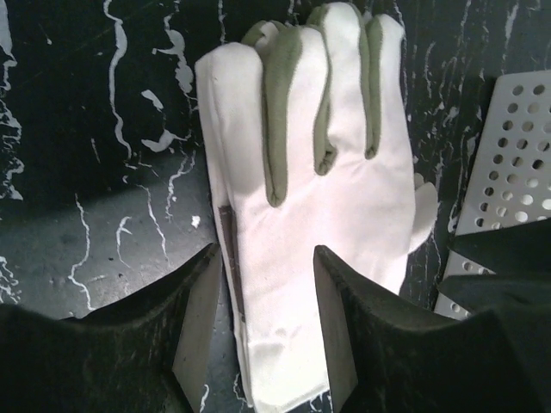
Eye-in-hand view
> What's the camera depth reading for pixel [403, 229]? Tell me briefly.
Depth: 23.1 cm.
> What's the camera depth reading for pixel [70, 246]? Tell me briefly.
Depth: 16.1 cm.
> What's the camera depth reading for pixel [322, 206]? Tell me briefly.
Depth: 20.6 cm.
> What's the camera depth reading for pixel [346, 243]? Tell me briefly.
Depth: 22.5 cm.
> What's the camera depth reading for pixel [440, 277]? Tell me briefly.
Depth: 34.9 cm.
> What's the camera depth reading for pixel [266, 280]? Tell me briefly.
Depth: 19.6 cm.
